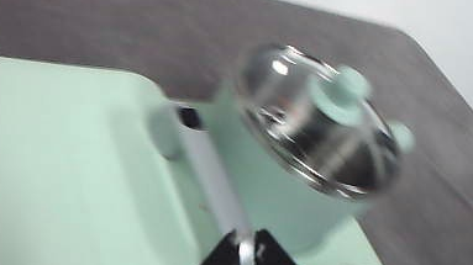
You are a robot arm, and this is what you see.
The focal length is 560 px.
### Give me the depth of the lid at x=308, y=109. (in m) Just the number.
0.429

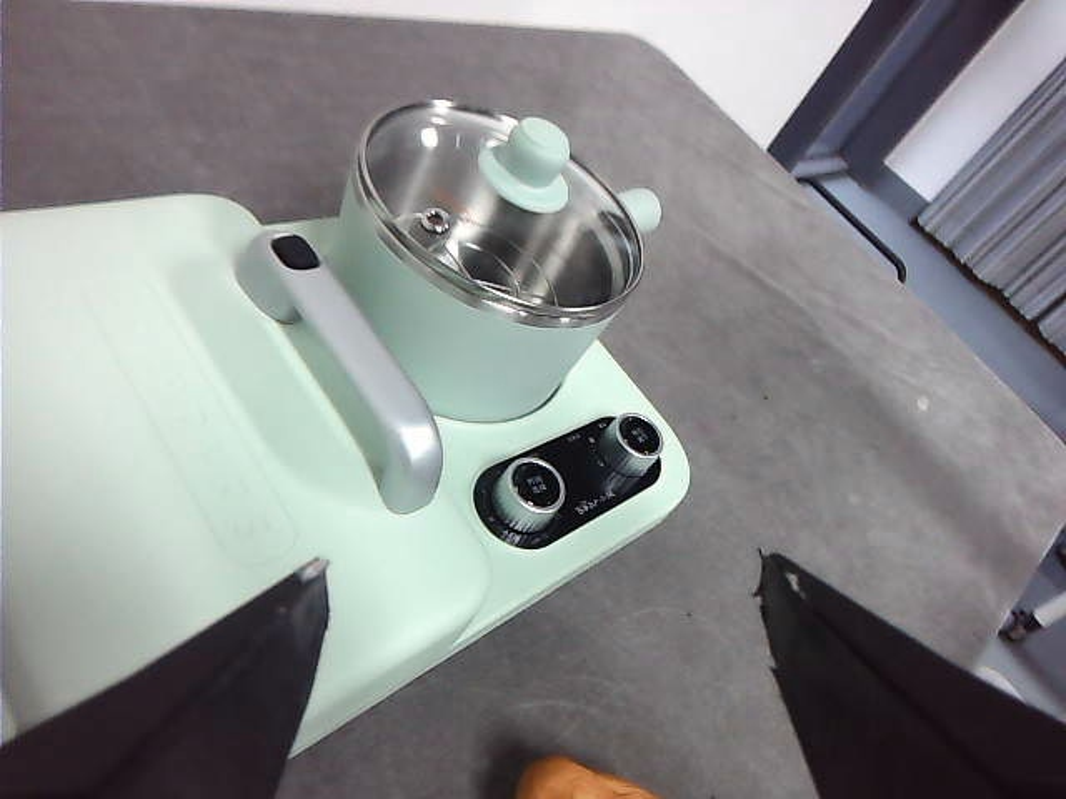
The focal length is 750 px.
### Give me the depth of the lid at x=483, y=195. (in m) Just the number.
0.372

